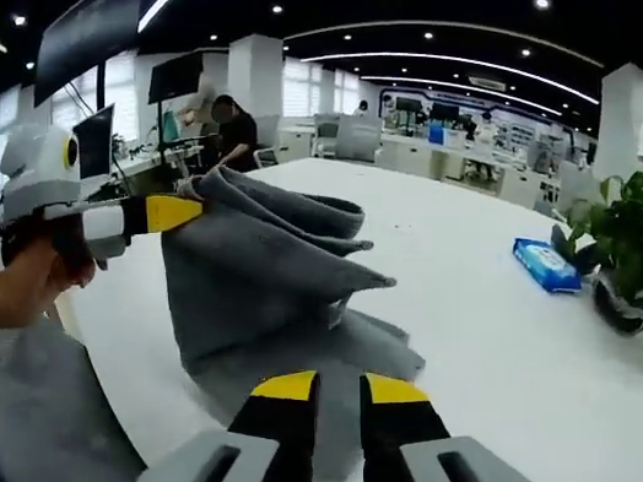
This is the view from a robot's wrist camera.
**the depth at the white table located at (508, 344)?
Options: 25.2 cm | 36.0 cm**
25.2 cm

**What's the depth to point (333, 344)?
Options: 25.6 cm | 15.2 cm | 43.2 cm**
25.6 cm

**Does point (219, 274) appear deeper in the image than point (557, 265)?
Options: Yes | No**
No

**For my depth test, please say which of point (274, 39) and point (165, 160) is the farther object.
Options: point (165, 160) | point (274, 39)**
point (274, 39)

**Which has the larger distance to the camera, point (216, 325) or point (373, 187)?
Options: point (216, 325) | point (373, 187)**
point (373, 187)

**How far off is point (557, 265) from the white table located at (508, 344)?
Options: 43.1 cm | 69.9 cm | 26.6 cm**
26.6 cm

